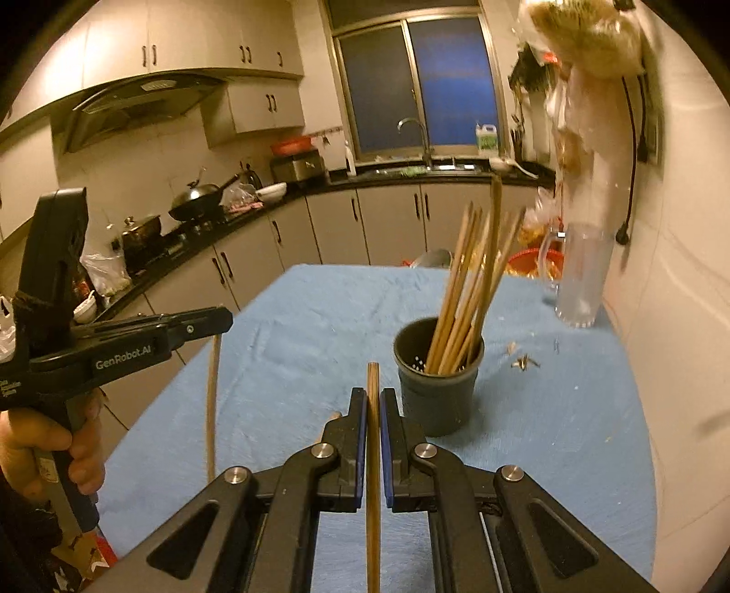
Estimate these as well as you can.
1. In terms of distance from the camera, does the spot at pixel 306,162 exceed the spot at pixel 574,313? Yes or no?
Yes.
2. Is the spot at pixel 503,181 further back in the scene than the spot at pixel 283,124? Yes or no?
No.
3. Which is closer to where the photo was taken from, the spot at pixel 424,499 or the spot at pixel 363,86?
The spot at pixel 424,499.
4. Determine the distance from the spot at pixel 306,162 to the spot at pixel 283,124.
~0.517 m.
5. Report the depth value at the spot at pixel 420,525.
~0.197 m.
